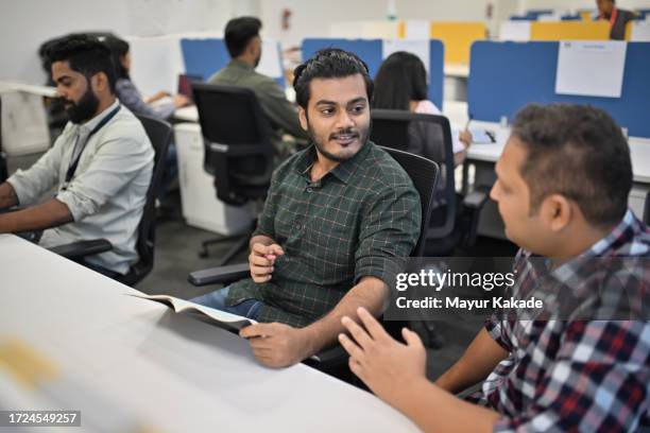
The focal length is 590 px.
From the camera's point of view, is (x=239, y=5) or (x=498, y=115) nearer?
(x=498, y=115)

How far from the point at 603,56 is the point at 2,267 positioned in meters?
2.50

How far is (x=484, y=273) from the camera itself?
1.19 m

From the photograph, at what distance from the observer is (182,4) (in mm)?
4039

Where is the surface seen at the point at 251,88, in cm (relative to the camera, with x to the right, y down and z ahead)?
(-35, -61, 281)

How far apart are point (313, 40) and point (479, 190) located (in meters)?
2.02

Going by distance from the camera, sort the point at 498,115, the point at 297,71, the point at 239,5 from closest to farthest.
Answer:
the point at 297,71, the point at 498,115, the point at 239,5

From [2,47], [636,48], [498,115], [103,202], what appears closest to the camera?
[103,202]

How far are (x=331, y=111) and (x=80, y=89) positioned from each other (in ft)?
3.22

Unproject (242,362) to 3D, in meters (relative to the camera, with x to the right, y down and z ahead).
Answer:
(-0.14, 0.25, 1.01)

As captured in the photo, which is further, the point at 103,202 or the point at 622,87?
the point at 622,87

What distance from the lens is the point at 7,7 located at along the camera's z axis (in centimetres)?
487

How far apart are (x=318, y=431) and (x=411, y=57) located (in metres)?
1.82

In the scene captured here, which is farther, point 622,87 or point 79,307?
point 622,87

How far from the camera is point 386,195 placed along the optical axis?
1291 millimetres

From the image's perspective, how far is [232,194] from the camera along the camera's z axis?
2906 mm

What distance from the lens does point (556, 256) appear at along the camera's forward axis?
0.81 meters

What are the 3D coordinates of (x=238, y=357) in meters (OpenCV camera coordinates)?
(-0.15, 0.24, 1.02)

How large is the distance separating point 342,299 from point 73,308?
547 mm

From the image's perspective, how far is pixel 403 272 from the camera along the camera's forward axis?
1.25 m

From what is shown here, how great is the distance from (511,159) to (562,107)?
9 centimetres

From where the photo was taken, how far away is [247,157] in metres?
2.85

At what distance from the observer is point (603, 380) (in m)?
0.67
